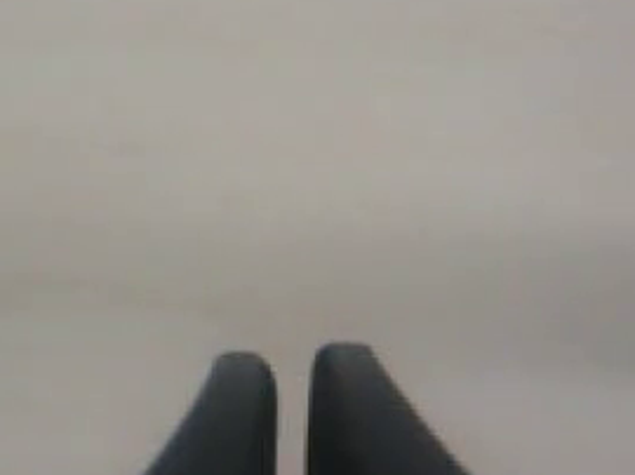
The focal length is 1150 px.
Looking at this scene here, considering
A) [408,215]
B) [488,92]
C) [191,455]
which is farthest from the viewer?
[488,92]

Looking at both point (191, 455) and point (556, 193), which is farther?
point (556, 193)

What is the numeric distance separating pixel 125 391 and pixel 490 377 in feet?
0.401

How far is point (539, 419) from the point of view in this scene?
377 mm

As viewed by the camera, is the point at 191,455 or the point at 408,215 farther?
the point at 408,215

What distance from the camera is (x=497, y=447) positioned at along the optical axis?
0.368 metres

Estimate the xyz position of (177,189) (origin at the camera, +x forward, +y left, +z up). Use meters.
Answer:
(0.485, 0.059, 0.020)

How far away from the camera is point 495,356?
40.2 cm

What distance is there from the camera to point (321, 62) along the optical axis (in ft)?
1.898

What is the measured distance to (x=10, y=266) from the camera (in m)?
0.443

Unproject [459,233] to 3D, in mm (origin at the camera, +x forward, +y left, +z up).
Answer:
(460, -56, 2)

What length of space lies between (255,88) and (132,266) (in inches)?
5.79

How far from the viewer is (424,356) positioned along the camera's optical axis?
402 millimetres

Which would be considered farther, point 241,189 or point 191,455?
point 241,189

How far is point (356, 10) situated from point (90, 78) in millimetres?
153

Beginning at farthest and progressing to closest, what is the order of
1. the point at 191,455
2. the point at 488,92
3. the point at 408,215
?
1. the point at 488,92
2. the point at 408,215
3. the point at 191,455

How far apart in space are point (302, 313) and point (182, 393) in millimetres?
57

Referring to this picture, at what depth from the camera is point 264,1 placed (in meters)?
0.638

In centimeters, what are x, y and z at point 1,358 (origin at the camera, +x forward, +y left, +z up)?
(40.1, 10.9, -4.2)

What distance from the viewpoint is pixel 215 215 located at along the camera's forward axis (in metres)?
0.471

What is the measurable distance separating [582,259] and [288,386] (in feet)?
0.430

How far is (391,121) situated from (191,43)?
128 mm

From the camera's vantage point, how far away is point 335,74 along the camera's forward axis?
0.569 metres
